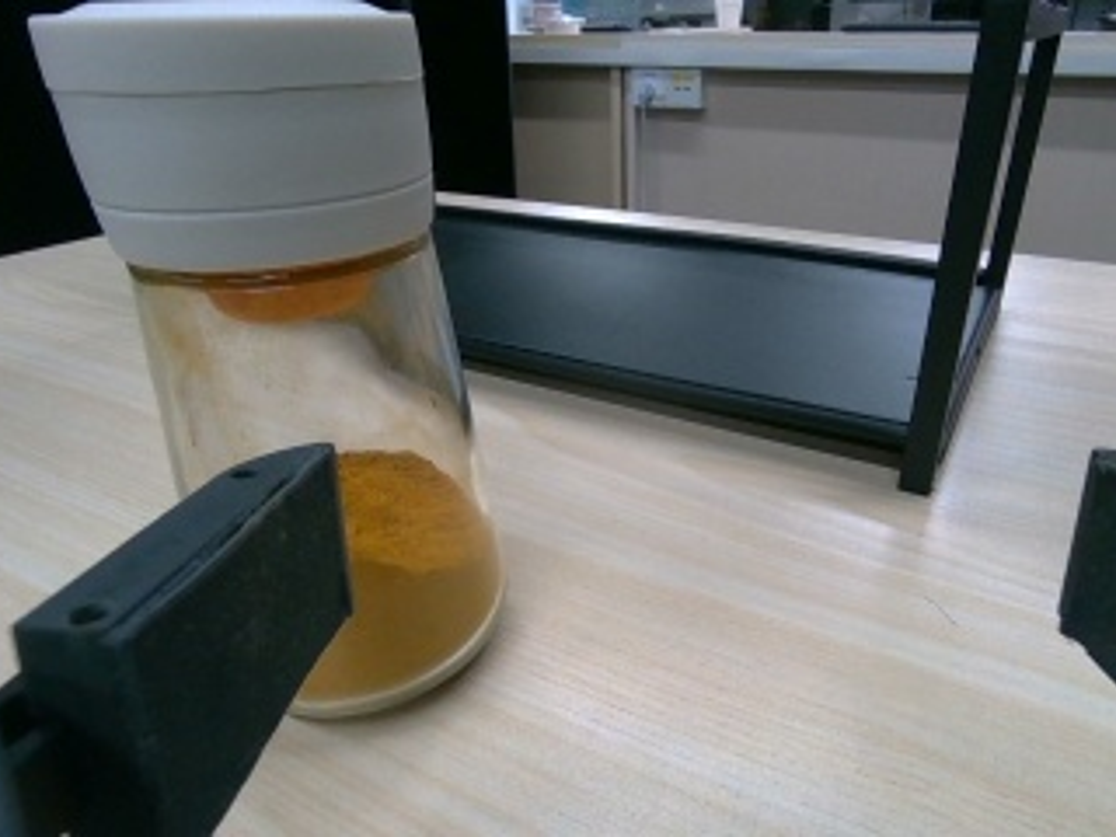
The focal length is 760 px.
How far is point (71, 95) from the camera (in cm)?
12.2
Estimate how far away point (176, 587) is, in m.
0.061
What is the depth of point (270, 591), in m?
0.076
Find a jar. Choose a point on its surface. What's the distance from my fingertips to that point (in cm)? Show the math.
Where the fingertips would meet: pixel (690, 463), depth ≈ 11.2 cm
Jar: pixel (242, 106), depth ≈ 12.2 cm
Forward = object depth - fingertip depth = 12.2 - 11.2 = 1.0 cm
Right of the fingertips ≈ -7.1 cm
Down from the fingertips ≈ -5.7 cm
Straight-line distance = sqrt(forward^2 + right^2 + down^2) = sqrt(1.0^2 + (-7.1)^2 + (-5.7)^2) = 9.2 cm
